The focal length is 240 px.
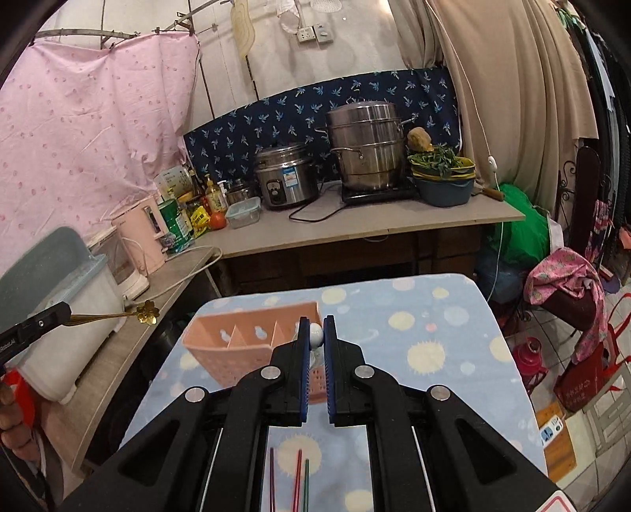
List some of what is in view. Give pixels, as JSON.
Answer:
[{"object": "gold flower-shaped spoon", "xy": [138, 313]}]

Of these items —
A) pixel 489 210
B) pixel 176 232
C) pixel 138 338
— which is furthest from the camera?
pixel 176 232

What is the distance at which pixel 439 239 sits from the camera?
0.787 metres

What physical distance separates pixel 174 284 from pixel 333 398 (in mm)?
666

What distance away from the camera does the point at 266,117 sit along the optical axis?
103.4 centimetres

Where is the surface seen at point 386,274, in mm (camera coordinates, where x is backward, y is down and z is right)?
(-968, 39, 282)

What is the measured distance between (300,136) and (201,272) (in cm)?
79.2

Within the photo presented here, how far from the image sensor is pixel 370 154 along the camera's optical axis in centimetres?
76.2

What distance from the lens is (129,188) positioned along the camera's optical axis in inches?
30.50

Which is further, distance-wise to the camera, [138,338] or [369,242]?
[369,242]

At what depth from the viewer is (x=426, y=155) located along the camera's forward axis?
0.742 m

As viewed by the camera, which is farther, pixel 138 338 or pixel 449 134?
pixel 449 134

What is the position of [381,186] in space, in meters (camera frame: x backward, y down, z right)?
(-0.834, -0.284, 0.235)

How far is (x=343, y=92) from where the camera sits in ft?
3.064

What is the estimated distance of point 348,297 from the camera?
50.9cm

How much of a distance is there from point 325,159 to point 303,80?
18.26 inches

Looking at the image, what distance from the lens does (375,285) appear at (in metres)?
0.519

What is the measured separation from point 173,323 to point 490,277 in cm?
124.0
